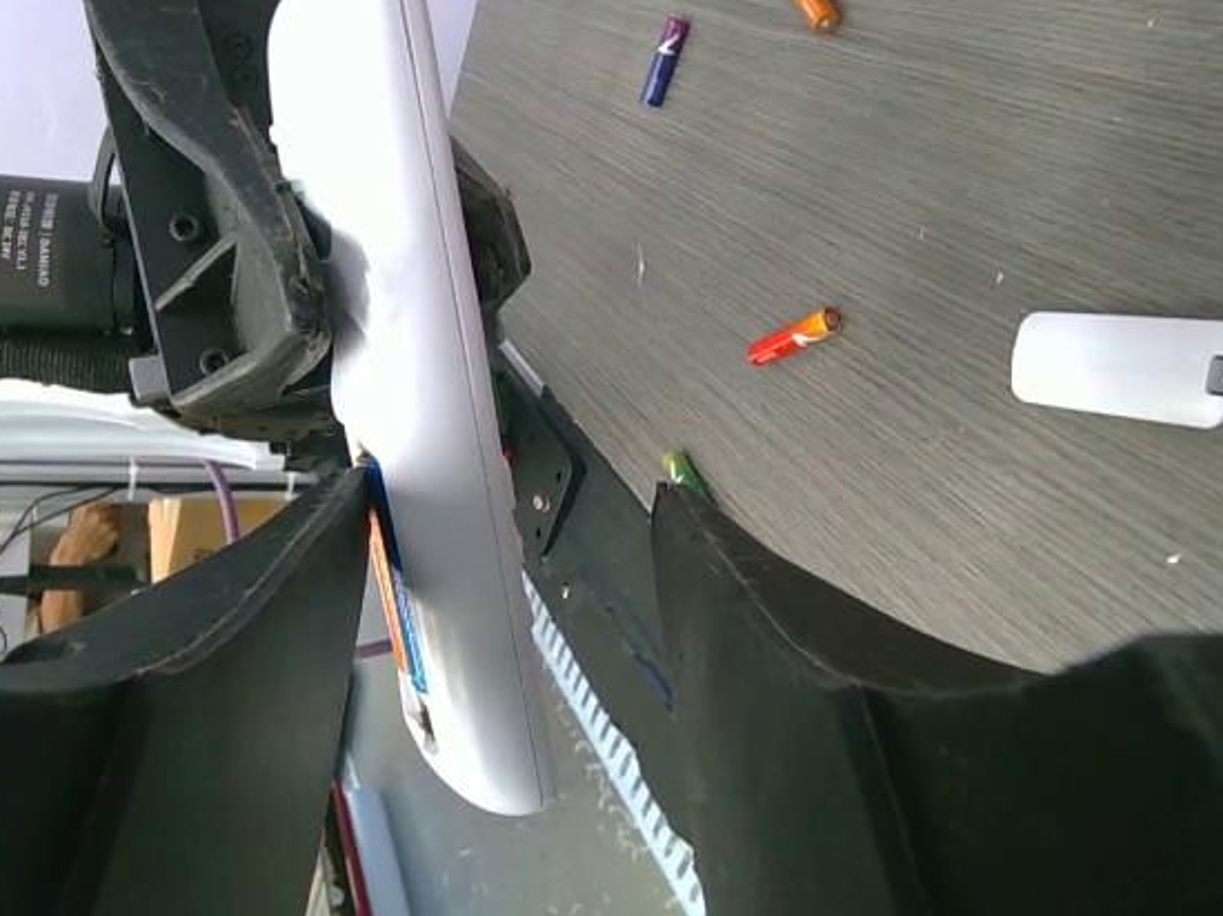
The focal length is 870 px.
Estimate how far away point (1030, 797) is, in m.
0.04
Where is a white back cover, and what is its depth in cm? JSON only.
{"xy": [1124, 370], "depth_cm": 23.1}
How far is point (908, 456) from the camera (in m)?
0.30
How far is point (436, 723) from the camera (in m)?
0.14
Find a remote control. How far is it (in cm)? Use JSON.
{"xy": [414, 387], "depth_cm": 12.5}
